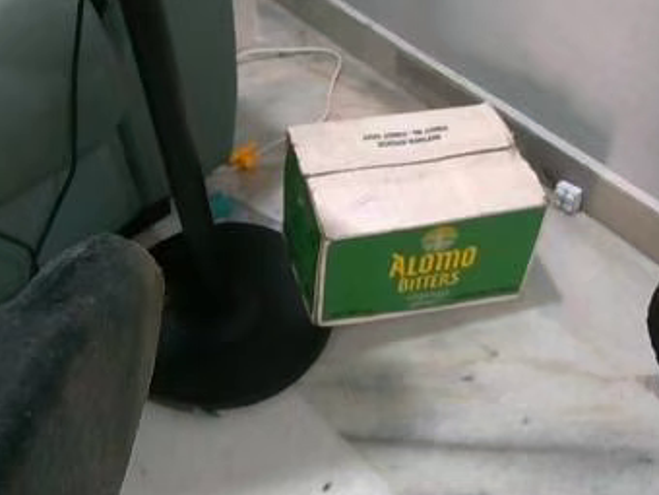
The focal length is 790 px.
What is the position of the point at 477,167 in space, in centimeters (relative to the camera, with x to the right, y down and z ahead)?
(17.8, -9.5, 94.1)

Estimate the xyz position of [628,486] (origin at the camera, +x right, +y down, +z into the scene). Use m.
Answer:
(0.332, 0.265, 0.865)

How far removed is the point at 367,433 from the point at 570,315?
1.024 feet

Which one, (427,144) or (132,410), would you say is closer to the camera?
(132,410)

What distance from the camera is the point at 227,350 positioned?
0.972 m

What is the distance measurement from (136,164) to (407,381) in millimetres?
435

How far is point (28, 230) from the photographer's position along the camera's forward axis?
2.758 feet

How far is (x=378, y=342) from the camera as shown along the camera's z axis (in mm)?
998

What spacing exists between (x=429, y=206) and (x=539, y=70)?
31.1 cm

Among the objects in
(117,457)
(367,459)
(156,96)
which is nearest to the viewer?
(117,457)

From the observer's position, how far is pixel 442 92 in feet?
4.043

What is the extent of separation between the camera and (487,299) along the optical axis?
1018mm

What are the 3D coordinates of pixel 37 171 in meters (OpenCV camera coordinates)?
(-0.296, -0.076, 0.801)

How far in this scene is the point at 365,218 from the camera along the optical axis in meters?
0.885

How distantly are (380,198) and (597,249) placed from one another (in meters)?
0.362

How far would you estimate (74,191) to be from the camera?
0.914 meters

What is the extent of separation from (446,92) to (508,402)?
51.6 centimetres

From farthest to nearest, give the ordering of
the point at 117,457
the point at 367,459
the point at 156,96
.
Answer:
the point at 367,459
the point at 156,96
the point at 117,457

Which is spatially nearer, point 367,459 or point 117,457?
point 117,457

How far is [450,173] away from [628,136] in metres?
0.258

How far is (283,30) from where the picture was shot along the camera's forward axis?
144.7 cm

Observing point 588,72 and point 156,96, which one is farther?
point 588,72

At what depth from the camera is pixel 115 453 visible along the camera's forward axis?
8.7cm
